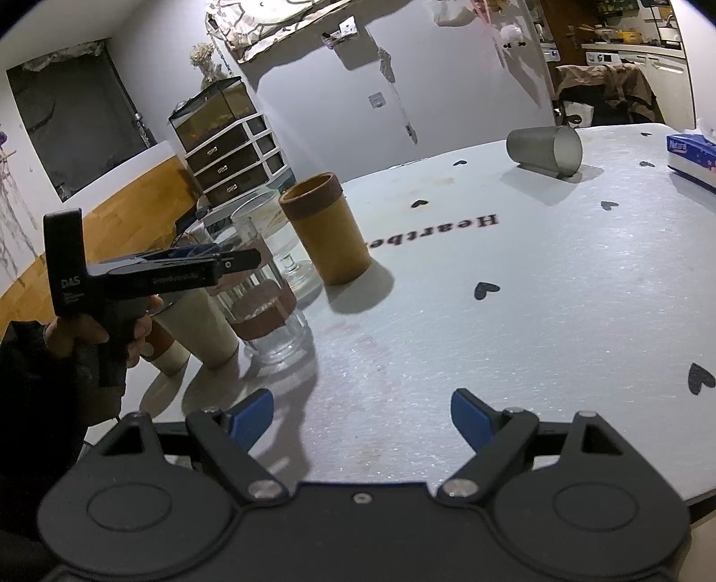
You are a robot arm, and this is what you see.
If this photo were flipped left-to-right, would the tall brown cup at <326, 233> appear to the left or right of the grey metal cup at <543, 148>? Answer: Right
Hauling the grey metal cup at <543, 148> over to the tall brown cup at <326, 233>, which side of the grey metal cup at <543, 148> is the leading side, right or left? Answer: Left
